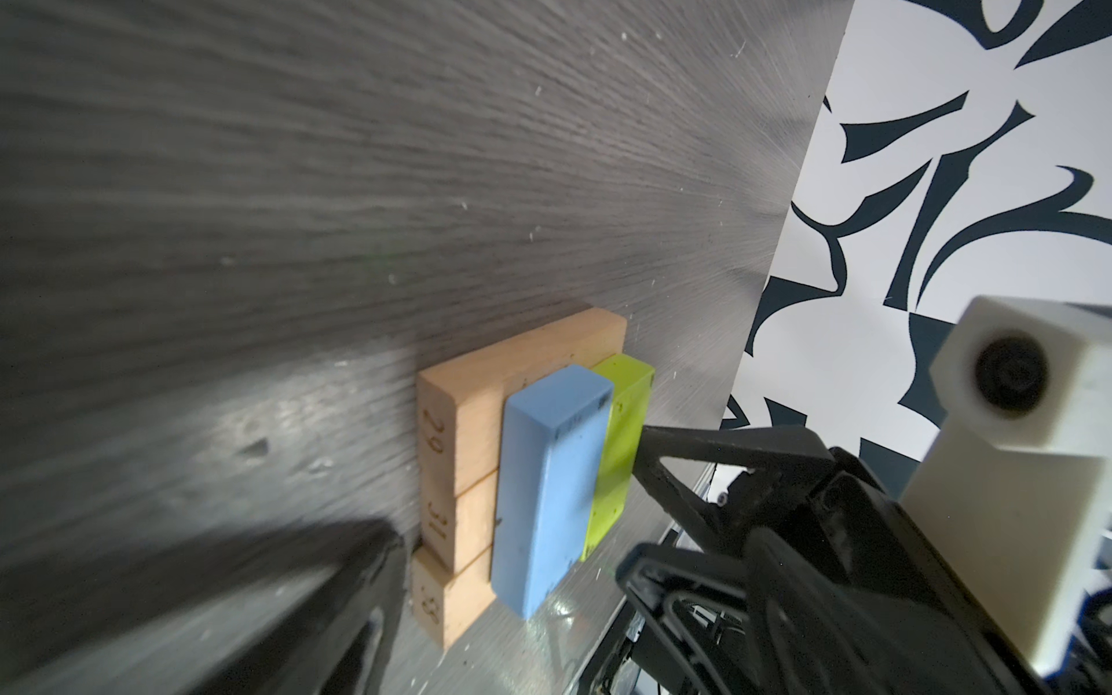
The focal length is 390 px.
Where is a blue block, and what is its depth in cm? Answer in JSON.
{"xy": [553, 421], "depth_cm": 8.9}
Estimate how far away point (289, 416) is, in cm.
6.7
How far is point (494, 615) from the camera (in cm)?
15.7
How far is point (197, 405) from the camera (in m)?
0.056
